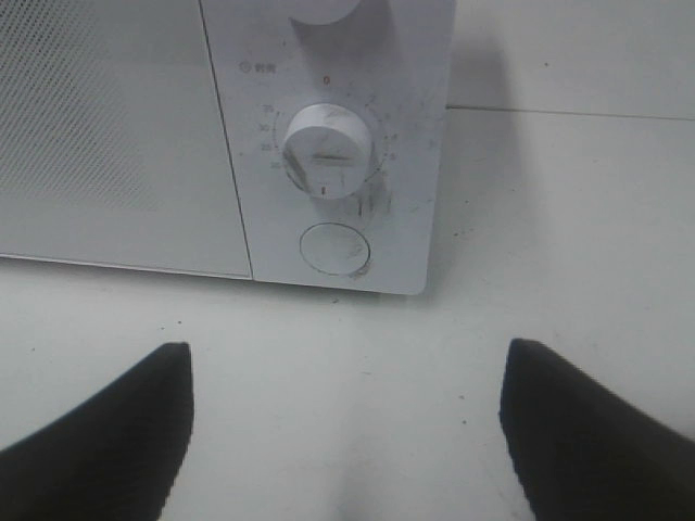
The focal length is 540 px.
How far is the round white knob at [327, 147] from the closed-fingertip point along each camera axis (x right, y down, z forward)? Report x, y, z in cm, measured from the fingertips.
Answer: (-0.8, -6.8, 9.3)
